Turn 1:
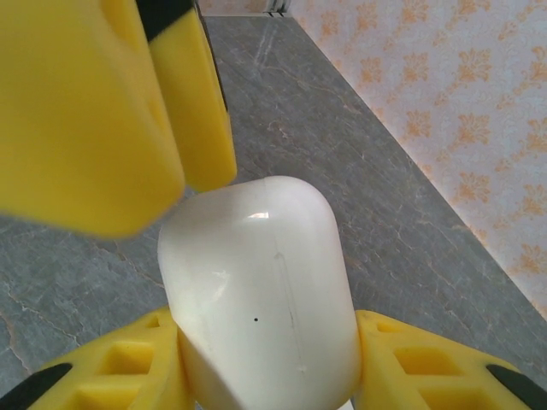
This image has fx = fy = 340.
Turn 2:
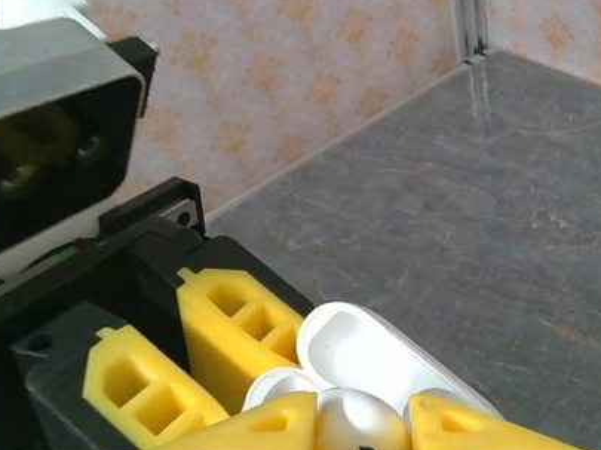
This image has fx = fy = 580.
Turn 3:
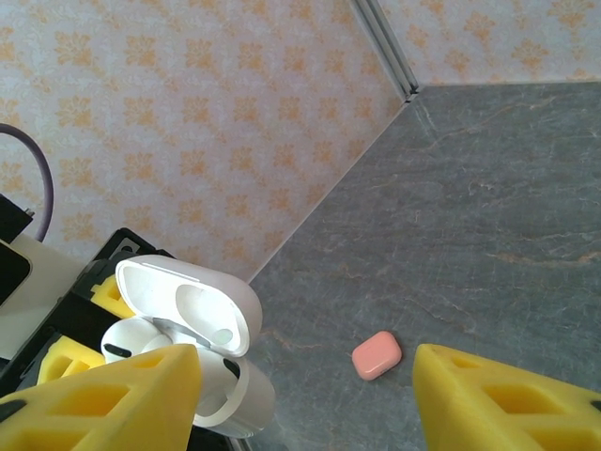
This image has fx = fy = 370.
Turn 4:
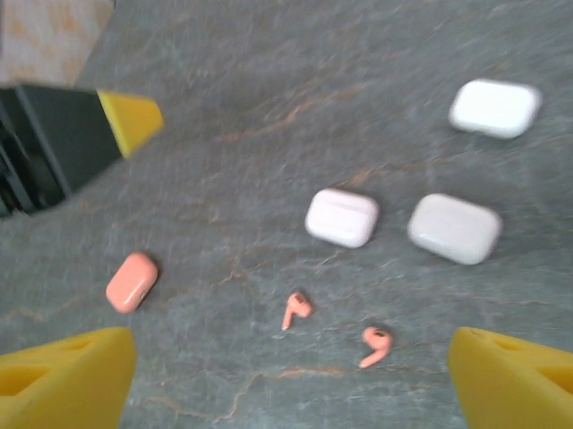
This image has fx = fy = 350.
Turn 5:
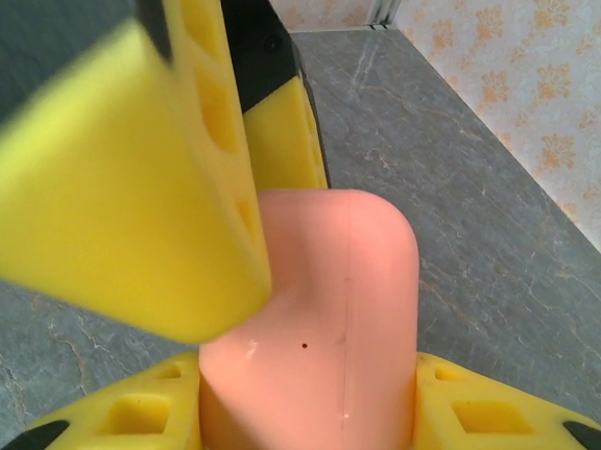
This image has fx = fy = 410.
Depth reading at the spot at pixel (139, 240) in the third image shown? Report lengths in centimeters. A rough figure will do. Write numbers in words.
twenty centimetres
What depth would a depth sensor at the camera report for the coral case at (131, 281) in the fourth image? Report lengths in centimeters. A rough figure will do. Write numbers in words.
thirty-seven centimetres
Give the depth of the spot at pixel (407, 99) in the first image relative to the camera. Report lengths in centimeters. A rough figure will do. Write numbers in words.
sixty centimetres
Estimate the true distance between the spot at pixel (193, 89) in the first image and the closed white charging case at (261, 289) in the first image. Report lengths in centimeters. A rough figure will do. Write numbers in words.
six centimetres
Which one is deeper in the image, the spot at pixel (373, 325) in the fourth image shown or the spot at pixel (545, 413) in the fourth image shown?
the spot at pixel (373, 325) in the fourth image shown
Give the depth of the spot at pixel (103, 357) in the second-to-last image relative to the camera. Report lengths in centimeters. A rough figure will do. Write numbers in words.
eight centimetres
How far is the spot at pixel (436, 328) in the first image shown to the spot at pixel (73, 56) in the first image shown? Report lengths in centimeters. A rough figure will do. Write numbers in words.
forty-eight centimetres
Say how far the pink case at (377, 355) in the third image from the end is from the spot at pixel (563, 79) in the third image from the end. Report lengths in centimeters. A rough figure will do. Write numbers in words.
fifty-three centimetres
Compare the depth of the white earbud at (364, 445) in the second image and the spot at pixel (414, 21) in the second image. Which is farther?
the spot at pixel (414, 21) in the second image
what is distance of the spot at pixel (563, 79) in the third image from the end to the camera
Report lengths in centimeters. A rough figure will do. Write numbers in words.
fifty-eight centimetres
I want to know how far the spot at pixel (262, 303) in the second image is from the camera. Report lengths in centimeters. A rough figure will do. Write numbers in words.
sixteen centimetres
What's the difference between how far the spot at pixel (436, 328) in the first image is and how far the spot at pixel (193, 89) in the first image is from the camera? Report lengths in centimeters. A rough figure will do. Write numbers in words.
thirty-three centimetres
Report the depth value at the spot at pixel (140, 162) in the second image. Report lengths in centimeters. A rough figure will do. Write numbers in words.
seventy-one centimetres
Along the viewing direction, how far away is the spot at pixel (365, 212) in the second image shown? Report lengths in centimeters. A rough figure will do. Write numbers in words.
sixty-three centimetres
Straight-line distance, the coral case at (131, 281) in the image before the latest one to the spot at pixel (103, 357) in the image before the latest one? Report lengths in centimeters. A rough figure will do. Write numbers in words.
thirty-two centimetres
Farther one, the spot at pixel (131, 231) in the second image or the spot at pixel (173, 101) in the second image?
the spot at pixel (173, 101) in the second image
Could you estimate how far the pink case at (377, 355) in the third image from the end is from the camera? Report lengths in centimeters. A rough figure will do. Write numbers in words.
forty-four centimetres
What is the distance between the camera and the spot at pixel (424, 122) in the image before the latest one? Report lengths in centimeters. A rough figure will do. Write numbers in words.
thirty-two centimetres
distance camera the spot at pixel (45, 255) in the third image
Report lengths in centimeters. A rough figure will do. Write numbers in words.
seventeen centimetres
